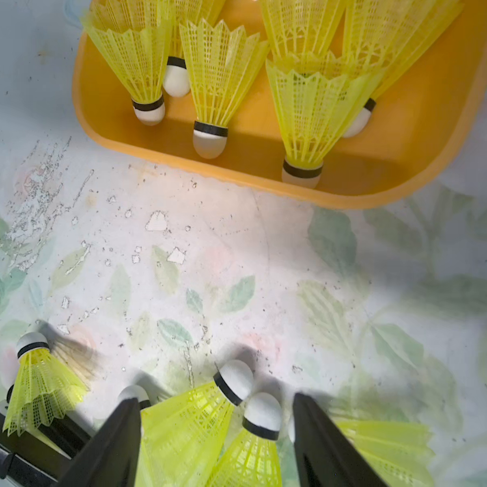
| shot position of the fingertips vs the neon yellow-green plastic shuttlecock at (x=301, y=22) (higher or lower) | Lower. |
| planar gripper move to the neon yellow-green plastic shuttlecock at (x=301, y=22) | Right: 57 millimetres, up: 132 millimetres. |
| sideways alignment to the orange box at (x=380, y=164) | Right: 119 millimetres. |
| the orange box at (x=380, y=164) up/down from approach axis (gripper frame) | Up: 53 millimetres. |
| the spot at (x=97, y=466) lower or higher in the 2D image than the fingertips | Lower. |
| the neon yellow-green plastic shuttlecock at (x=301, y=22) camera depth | 175 millimetres. |
